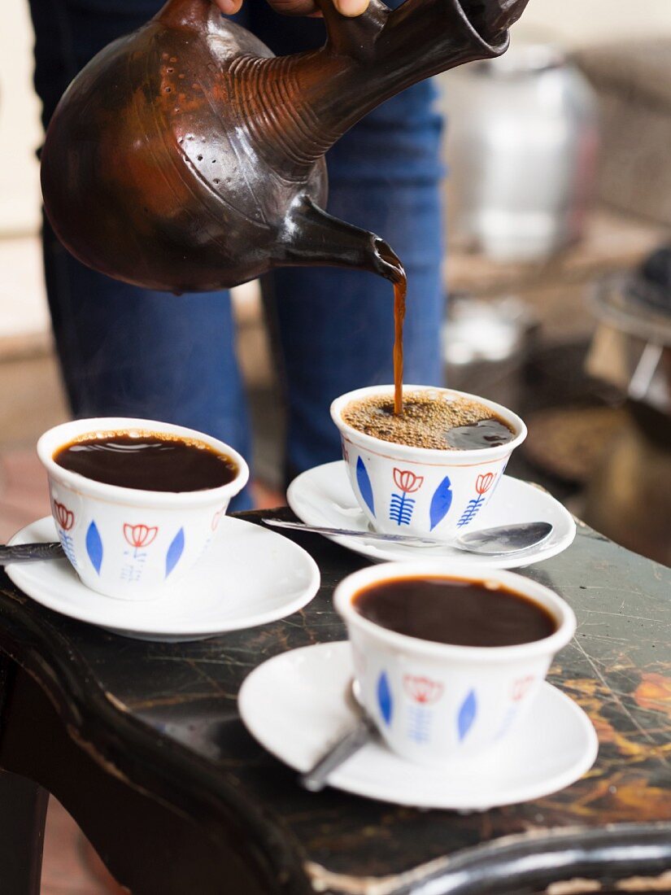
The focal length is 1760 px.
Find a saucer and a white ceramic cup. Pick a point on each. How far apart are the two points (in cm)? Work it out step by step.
Saucer: at (485, 783), depth: about 56.0 cm
White ceramic cup: at (443, 674), depth: about 55.6 cm
Difference in the image plane: about 3.8 cm
Depth difference = 56.0 - 55.6 = 0.4 cm
Straight-line distance = sqrt(difference in the image plane^2 + depth difference^2) = sqrt(3.8^2 + 0.4^2) = 3.8 cm
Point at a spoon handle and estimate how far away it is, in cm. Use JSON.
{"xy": [356, 534], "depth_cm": 71.0}
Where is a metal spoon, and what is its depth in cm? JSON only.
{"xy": [467, 540], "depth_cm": 72.6}
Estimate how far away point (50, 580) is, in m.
0.650
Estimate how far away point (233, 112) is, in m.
0.678
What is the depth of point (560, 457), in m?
1.682
